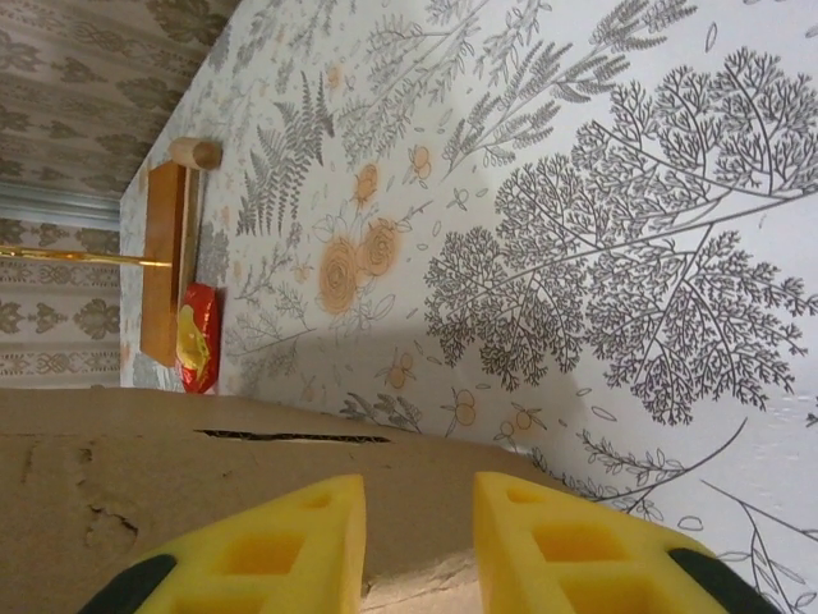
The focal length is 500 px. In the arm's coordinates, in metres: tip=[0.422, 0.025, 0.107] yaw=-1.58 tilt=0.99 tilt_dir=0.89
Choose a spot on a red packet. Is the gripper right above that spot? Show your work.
Red packet: pixel (198, 335)
Where the gripper would land: (648, 440)
Error right in the image ≈ -0.384 m
Error up in the image ≈ 0.051 m
Image right, in the arm's axes = (cos(yaw), sin(yaw)) = (cos(-1.58), sin(-1.58)) = (-0.009, -1.000)
Image up, in the arm's axes = (-sin(yaw), cos(yaw)) = (1.000, -0.009)
Move = error right × image right + error up × image up = -0.384 × (-0.009, -1.000) + 0.051 × (1.000, -0.009) = (0.054, 0.384) m
Target = tip + move = (0.422, 0.025) + (0.054, 0.384) = (0.476, 0.409) m
Length of the move = √(0.054² + 0.384²) = 0.388 m
Lined up (within 0.02 m)? 0.388 ≥ 0.02, so no
